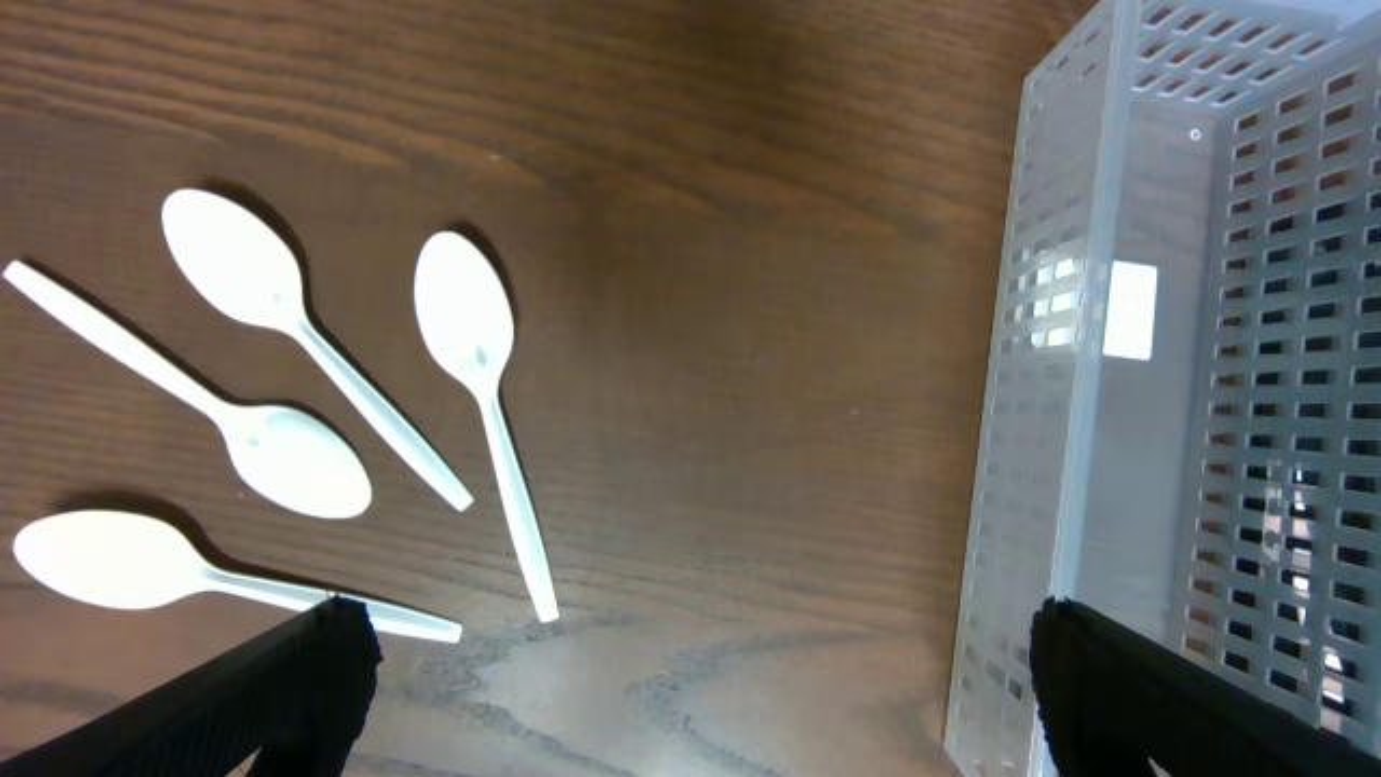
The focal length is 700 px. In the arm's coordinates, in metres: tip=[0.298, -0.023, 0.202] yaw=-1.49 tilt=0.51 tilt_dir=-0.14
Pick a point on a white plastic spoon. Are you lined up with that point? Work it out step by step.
White plastic spoon: at (231, 255)
Spot straight below the gripper: (633, 489)
Error right in the image: about -0.166 m
Error up in the image: about 0.096 m
Image right, in the arm's axes = (cos(yaw), sin(yaw)) = (cos(-1.49), sin(-1.49)) = (0.081, -0.997)
Image up, in the arm's axes = (-sin(yaw), cos(yaw)) = (0.997, 0.081)
Move = error right * image right + error up * image up = -0.166 * (0.081, -0.997) + 0.096 * (0.997, 0.081) = (0.082, 0.173) m
Target = tip + move = (0.298, -0.023) + (0.082, 0.173) = (0.380, 0.150) m
Distance to move = sqrt(0.082^2 + 0.173^2) = 0.191 m
Lined up (within 0.02 m)? 0.191 >= 0.02, so no
